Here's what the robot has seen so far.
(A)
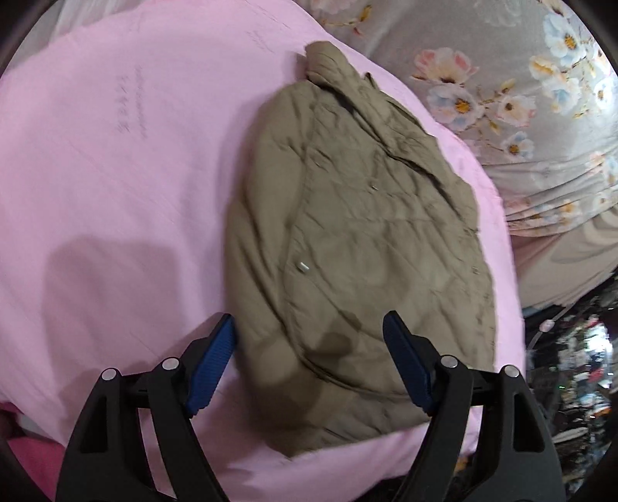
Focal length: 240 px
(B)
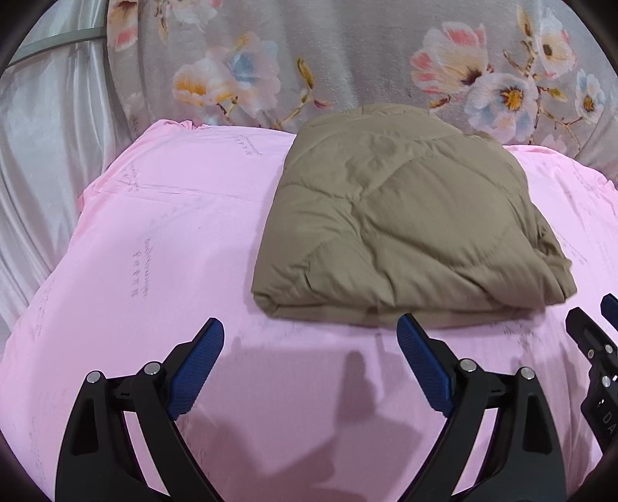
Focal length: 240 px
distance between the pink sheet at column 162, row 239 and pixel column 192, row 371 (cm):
22.2
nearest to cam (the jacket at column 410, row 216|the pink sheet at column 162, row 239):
jacket
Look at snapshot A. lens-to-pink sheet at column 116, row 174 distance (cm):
9.8
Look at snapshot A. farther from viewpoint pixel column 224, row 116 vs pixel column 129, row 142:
pixel column 224, row 116
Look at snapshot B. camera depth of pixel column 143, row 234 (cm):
25.6
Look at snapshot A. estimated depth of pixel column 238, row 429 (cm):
9.0
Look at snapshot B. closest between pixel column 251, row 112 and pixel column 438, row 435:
pixel column 438, row 435
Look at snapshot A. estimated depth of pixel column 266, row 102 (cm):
19.6
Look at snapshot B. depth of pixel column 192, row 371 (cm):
7.5
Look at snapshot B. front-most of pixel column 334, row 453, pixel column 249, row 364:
pixel column 334, row 453
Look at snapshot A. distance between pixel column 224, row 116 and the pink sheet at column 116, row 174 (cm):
9.8
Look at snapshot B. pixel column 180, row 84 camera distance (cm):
40.0
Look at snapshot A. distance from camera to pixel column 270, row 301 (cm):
11.9
